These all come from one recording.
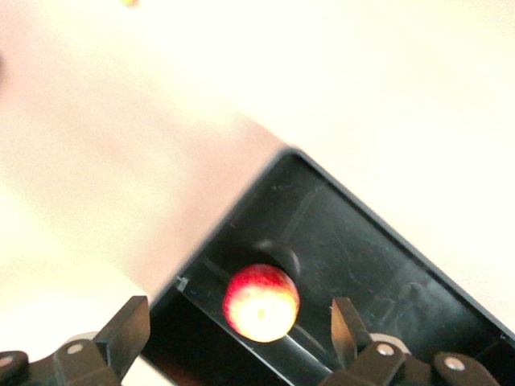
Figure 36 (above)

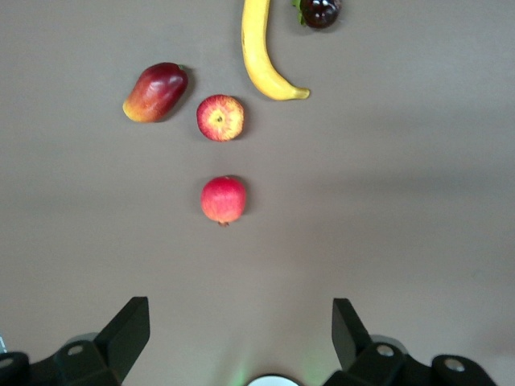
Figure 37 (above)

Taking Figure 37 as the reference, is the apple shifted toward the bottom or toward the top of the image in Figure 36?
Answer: toward the bottom
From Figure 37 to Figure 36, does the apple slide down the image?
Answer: yes
